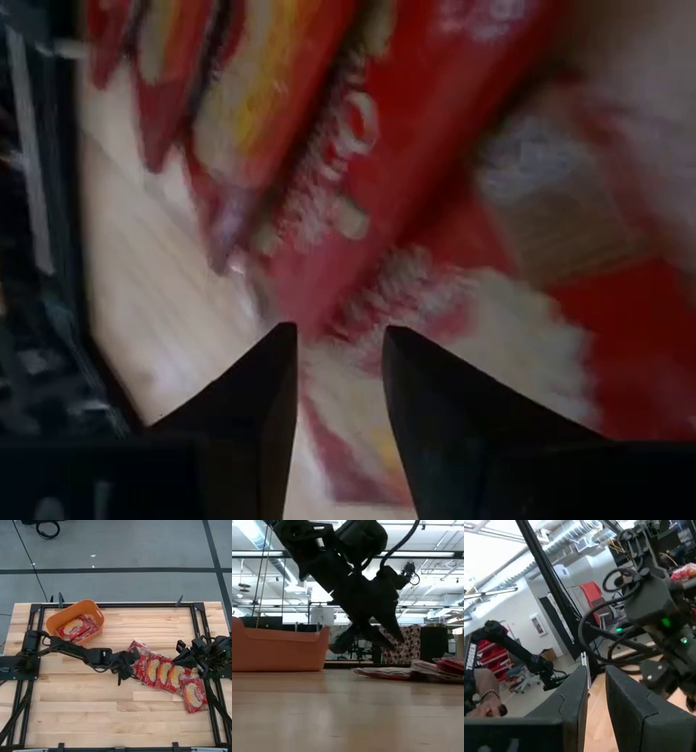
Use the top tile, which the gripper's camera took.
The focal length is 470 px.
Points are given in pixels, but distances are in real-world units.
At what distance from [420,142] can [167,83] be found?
120 mm

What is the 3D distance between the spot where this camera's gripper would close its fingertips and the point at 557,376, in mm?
53

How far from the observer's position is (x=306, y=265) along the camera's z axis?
0.14 metres

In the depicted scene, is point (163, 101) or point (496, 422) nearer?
point (496, 422)

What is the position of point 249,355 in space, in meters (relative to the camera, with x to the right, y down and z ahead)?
(-0.018, 0.017, 0.083)

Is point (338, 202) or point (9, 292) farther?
point (9, 292)

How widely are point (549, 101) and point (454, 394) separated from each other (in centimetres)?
7.5

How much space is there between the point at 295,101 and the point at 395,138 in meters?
0.03

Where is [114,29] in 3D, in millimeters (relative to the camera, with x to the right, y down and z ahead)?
(-104, -104, 201)

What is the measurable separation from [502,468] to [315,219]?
0.09 meters

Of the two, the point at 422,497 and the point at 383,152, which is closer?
the point at 422,497

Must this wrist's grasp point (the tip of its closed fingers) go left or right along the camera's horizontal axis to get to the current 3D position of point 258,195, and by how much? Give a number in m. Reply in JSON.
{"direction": "left", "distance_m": 0.028}

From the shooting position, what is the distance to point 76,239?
1.351 feet

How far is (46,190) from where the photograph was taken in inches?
15.85

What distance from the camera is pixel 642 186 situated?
0.10m

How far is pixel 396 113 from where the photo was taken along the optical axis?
0.10 m

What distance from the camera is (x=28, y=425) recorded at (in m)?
2.87

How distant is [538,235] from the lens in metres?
0.12

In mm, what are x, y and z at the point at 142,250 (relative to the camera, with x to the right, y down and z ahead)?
(-143, -7, 314)

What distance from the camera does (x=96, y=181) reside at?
0.34 m

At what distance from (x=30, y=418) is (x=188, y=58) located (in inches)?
141.45

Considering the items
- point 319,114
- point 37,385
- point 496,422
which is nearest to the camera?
point 496,422

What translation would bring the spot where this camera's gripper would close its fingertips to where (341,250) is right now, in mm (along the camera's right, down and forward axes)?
(-2, -23, 16)

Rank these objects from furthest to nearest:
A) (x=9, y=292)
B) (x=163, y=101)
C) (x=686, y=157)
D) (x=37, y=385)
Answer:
(x=37, y=385), (x=9, y=292), (x=163, y=101), (x=686, y=157)

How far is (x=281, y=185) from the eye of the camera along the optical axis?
13.8cm

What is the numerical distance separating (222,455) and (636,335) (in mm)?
100

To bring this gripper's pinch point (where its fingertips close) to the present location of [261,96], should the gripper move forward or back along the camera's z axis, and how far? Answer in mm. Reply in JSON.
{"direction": "forward", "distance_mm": 21}
